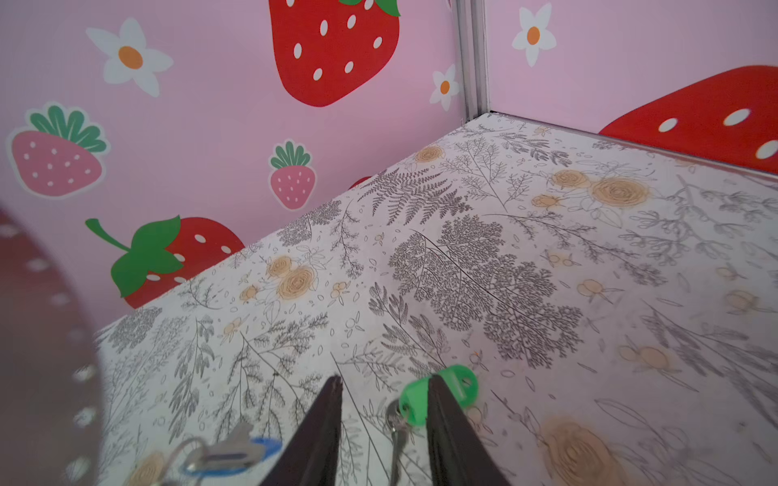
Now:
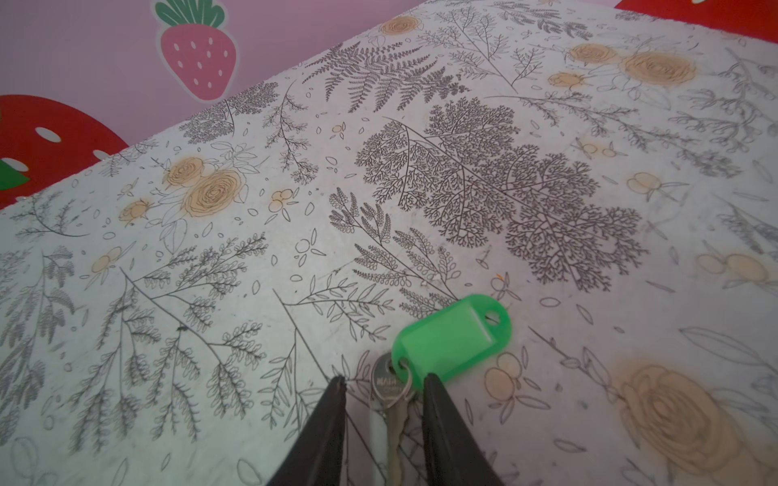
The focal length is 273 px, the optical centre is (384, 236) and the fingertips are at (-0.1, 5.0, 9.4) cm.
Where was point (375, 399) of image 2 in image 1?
[387, 430]
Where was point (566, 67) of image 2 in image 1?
[546, 190]
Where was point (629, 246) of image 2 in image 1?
[570, 336]
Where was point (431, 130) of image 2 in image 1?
[441, 240]
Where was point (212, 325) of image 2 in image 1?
[293, 373]
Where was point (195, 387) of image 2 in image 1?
[282, 412]
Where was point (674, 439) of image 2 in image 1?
[576, 474]
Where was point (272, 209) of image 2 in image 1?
[332, 296]
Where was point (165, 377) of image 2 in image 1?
[265, 405]
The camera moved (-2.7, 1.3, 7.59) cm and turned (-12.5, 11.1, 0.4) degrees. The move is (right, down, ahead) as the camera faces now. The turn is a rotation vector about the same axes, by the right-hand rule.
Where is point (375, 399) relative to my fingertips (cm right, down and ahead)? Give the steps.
Match in image 1: (387, 430)
Lens distortion: small, but non-square pixels can throw off triangulation
Depth by eye ≈ 10.1 cm
Right of the camera ≈ -0.3 cm
Down from the camera ≈ 5.7 cm
From the fingertips = (right, down, depth) − fingertips = (-0.3, 5.7, 10.1) − (-0.1, 5.0, 9.4) = (-0.2, 0.7, 0.7) cm
Between the fingers? yes
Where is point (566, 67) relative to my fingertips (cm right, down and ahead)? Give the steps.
Match in image 1: (546, 190)
Lens distortion: small
Corrected for the turn = (546, 190) rotated by (12.5, -11.1, -0.4) degrees = (488, 132)
Disparity in x = 488 − 566 = -78 px
Pixels from centre = 488 − 384 = 104 px
Depth = (focal length × move right − pixels from centre × move ahead) / disparity = (273 × (-2.7) − 104 × 7.59) / (-78) = (-737.1 − 789.36) / (-78) = -1526.46 / (-78) = 19.6 cm
Right of the camera ≈ 13.1 cm
Down from the camera ≈ -11.4 cm
From the fingertips = (right, down, depth) − fingertips = (13.1, -11.4, 19.6) − (-0.1, 5.0, 9.4) = (13.2, -16.4, 10.2) cm
Between the fingers? no
